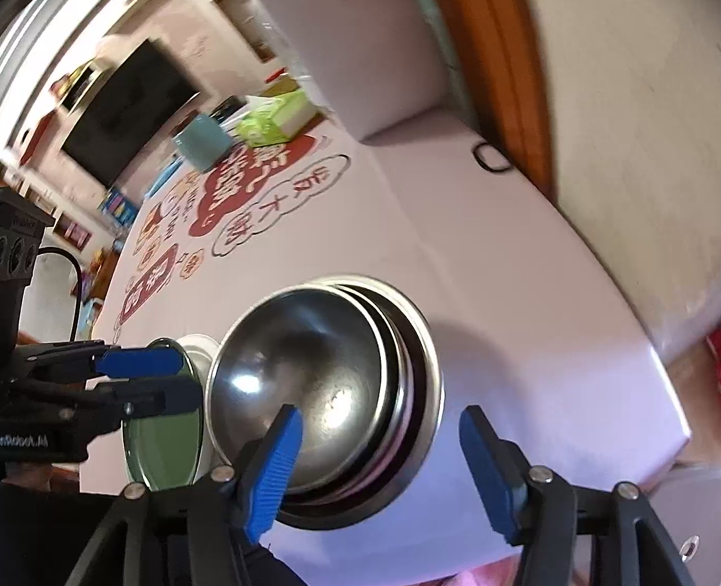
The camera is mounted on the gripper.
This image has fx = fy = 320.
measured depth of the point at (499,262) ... 20.3 cm.
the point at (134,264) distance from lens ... 61.4 cm.
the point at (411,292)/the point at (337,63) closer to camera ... The point at (411,292).
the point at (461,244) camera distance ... 22.6 cm.
